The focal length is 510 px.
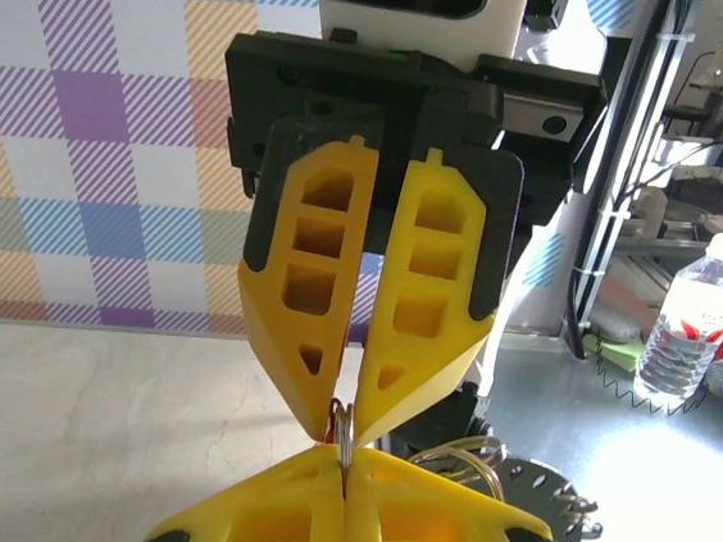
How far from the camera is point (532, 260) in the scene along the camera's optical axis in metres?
0.747

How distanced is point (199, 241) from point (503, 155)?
676 mm

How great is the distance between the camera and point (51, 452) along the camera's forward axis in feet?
1.677

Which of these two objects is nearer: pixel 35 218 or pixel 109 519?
pixel 109 519

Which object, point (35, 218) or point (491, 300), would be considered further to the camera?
point (35, 218)

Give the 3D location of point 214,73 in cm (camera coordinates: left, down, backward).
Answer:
(18.5, -24.9, -63.2)

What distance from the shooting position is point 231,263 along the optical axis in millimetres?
754

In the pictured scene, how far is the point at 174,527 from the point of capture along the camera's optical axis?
63 millimetres

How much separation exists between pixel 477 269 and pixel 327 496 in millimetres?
60

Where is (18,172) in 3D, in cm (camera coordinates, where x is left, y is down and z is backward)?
(48.2, -13.9, -68.6)

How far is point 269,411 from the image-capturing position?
1.951 ft

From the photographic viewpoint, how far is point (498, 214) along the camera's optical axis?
0.116 metres

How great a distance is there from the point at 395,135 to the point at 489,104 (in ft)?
0.081

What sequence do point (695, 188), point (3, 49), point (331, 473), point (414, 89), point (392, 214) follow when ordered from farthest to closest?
point (695, 188) → point (3, 49) → point (392, 214) → point (414, 89) → point (331, 473)

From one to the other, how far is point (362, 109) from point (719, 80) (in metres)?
4.585

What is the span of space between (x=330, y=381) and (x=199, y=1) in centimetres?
62.5

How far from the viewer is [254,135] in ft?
0.473

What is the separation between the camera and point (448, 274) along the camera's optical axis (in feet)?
0.380

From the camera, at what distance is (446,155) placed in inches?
4.71

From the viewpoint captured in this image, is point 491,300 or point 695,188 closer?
point 491,300

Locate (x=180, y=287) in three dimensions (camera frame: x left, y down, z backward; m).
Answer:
(0.283, 0.026, -0.773)

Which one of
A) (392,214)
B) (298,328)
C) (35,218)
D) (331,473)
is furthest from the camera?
(35,218)

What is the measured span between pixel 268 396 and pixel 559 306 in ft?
1.512
